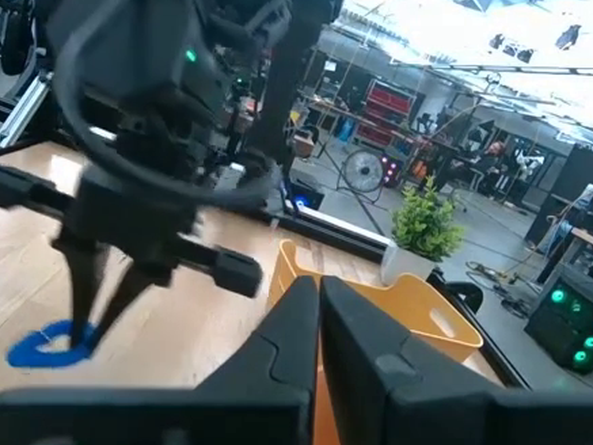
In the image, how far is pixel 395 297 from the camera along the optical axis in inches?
22.09

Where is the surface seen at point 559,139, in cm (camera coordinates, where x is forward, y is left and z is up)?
(462.0, -265.7, 84.5)

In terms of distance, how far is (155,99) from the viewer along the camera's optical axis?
0.698 ft

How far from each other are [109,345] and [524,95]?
5.111 m

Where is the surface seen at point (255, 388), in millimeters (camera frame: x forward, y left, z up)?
(58, 5, -22)

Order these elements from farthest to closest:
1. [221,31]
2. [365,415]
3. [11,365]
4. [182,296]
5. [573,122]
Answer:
[573,122] > [182,296] > [11,365] > [221,31] > [365,415]

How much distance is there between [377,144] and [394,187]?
19.47 inches

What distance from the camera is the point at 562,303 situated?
329.3cm

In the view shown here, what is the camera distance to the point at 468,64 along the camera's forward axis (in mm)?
4587

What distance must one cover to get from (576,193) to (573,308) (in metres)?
1.188

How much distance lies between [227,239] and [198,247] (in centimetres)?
36.7

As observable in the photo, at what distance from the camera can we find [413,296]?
54.9 cm

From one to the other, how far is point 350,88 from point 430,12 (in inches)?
41.69

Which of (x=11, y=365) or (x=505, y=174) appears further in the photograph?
(x=505, y=174)

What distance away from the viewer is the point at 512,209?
179.30 inches

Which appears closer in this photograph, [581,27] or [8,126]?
[8,126]

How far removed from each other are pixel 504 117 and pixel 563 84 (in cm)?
61.3

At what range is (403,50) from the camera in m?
4.587

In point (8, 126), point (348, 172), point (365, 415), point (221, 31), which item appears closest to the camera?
point (365, 415)

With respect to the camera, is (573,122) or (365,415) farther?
(573,122)

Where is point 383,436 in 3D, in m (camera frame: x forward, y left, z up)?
(0.061, -0.012, -0.029)

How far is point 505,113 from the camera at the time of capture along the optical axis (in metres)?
4.648

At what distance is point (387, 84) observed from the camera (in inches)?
183.43
